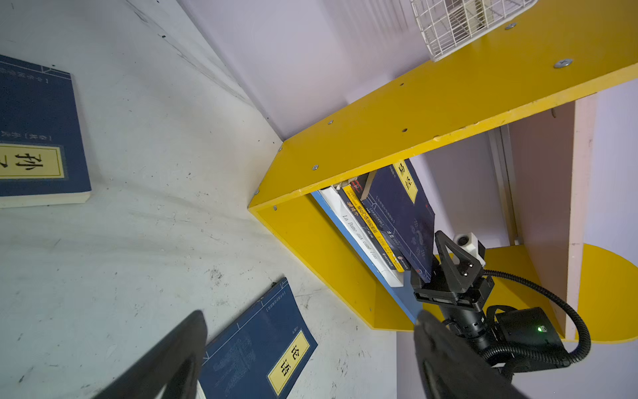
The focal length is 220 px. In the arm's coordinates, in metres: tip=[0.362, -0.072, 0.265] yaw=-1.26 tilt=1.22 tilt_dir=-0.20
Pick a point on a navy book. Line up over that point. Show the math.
Navy book: pixel (52, 162)
Going straight down, the gripper lands at: (112, 328)
Gap right in the image ≈ -0.094 m
Gap up in the image ≈ 0.124 m
Image right, in the arm's axes = (cos(yaw), sin(yaw)) = (cos(-1.26), sin(-1.26)) = (0.306, -0.952)
Image up, in the arm's axes = (-sin(yaw), cos(yaw)) = (0.952, 0.306)
Move = gap right × image right + gap up × image up = -0.094 × (0.306, -0.952) + 0.124 × (0.952, 0.306) = (0.089, 0.127) m
Goal = tip + move = (0.362, -0.072) + (0.089, 0.127) = (0.451, 0.055) m
Distance to move = √(0.089² + 0.127²) = 0.155 m
Lined up already (within 0.02 m)? 0.155 ≥ 0.02, so no
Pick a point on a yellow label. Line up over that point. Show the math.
Yellow label: pixel (284, 367)
Going straight down, the gripper lands at: (112, 328)
Gap right in the image ≈ 0.233 m
Gap up in the image ≈ -0.052 m
Image right, in the arm's axes = (cos(yaw), sin(yaw)) = (cos(-1.26), sin(-1.26)) = (0.306, -0.952)
Image up, in the arm's axes = (-sin(yaw), cos(yaw)) = (0.952, 0.306)
Move = gap right × image right + gap up × image up = 0.233 × (0.306, -0.952) + (-0.052) × (0.952, 0.306) = (0.022, -0.238) m
Goal = tip + move = (0.362, -0.072) + (0.022, -0.238) = (0.384, -0.310) m
Distance to move = √(0.022² + (-0.238)²) = 0.239 m
Lined up already (within 0.02 m)? 0.239 ≥ 0.02, so no
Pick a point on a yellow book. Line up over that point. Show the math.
Yellow book: pixel (346, 189)
Going straight down, the gripper lands at: (112, 328)
Gap right in the image ≈ 0.148 m
Gap up in the image ≈ 0.150 m
Image right, in the arm's axes = (cos(yaw), sin(yaw)) = (cos(-1.26), sin(-1.26)) = (0.306, -0.952)
Image up, in the arm's axes = (-sin(yaw), cos(yaw)) = (0.952, 0.306)
Move = gap right × image right + gap up × image up = 0.148 × (0.306, -0.952) + 0.150 × (0.952, 0.306) = (0.188, -0.095) m
Goal = tip + move = (0.362, -0.072) + (0.188, -0.095) = (0.550, -0.167) m
Distance to move = √(0.188² + (-0.095)²) = 0.211 m
Lined up already (within 0.02 m)? 0.211 ≥ 0.02, so no
